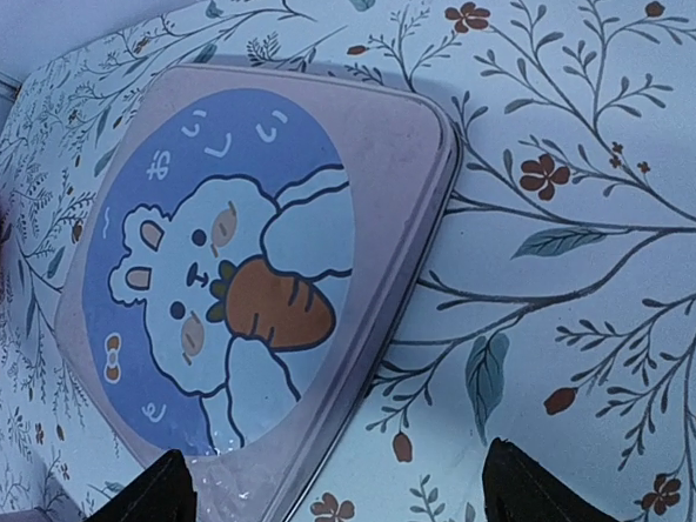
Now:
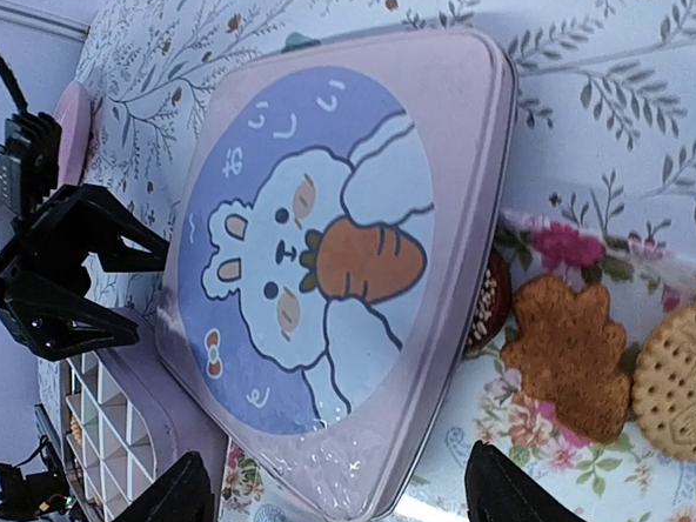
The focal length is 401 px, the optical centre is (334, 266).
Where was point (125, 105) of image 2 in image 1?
[30, 272]
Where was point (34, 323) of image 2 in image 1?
out of view
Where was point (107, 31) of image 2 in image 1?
[29, 118]
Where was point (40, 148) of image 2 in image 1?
moved
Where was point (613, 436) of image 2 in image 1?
out of view
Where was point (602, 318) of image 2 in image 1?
out of view
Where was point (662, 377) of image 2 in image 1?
out of view
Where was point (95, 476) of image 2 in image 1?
out of view
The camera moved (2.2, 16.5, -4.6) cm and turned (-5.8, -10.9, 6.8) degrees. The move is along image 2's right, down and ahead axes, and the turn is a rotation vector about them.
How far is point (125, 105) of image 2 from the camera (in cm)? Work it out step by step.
Match in image 1: (30, 272)
Lens distortion: too large to triangulate
Depth ≈ 34.4 cm
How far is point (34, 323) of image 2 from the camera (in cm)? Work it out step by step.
Match in image 1: out of view, so can't triangulate
Depth ≈ 18.5 cm
